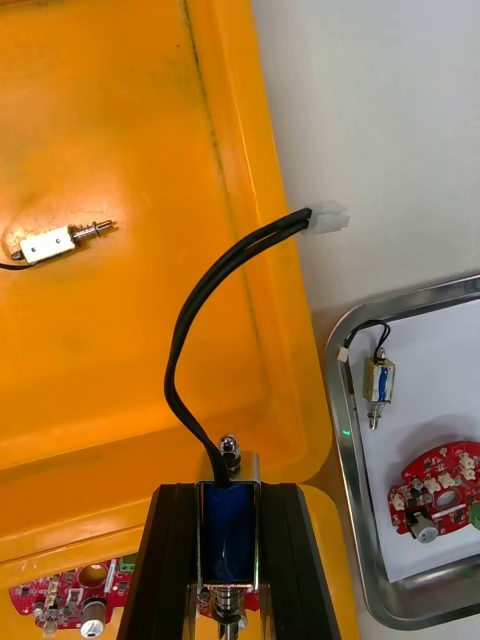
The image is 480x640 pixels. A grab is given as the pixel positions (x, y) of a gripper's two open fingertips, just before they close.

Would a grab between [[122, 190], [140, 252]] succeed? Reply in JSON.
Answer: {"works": false, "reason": "misses"}

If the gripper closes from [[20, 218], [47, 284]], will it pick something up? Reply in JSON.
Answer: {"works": true}

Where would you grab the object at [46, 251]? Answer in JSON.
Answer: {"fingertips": [[60, 209], [84, 266]]}

